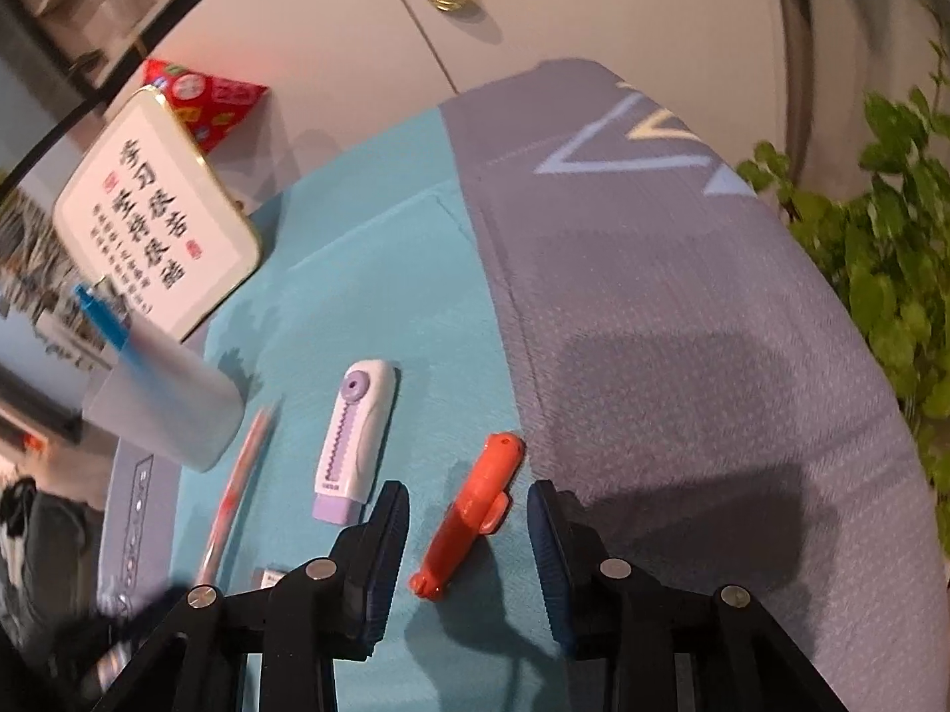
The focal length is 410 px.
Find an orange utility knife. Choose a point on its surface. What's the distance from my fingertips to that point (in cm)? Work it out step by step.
Where the fingertips would meet: at (473, 498), depth ≈ 12.9 cm
Orange utility knife: at (473, 510), depth ≈ 13.8 cm
Ahead = object depth − fingertip depth = 13.8 − 12.9 = 0.9 cm
Right of the fingertips ≈ 0.0 cm
Down from the fingertips ≈ 0.7 cm
Straight-line distance = √(ahead² + right² + down²) = √(0.9² + 0.0² + 0.7²) = 1.1 cm
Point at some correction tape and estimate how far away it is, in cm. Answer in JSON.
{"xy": [357, 440], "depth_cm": 16.8}
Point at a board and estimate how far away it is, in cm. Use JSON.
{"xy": [154, 223], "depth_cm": 28.0}
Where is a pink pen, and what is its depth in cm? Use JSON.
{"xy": [233, 497], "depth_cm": 20.2}
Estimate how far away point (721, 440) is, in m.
0.12
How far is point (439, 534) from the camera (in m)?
0.14
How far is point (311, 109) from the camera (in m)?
0.47
